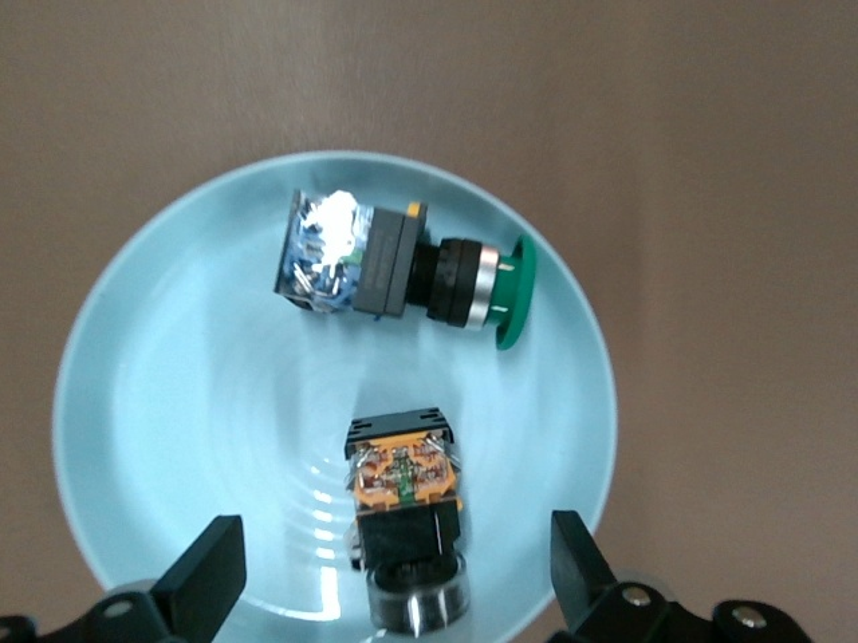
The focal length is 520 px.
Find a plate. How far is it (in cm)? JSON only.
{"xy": [209, 395], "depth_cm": 18.4}
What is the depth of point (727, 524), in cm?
20.5
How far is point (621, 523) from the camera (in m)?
0.202
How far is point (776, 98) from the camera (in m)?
0.198
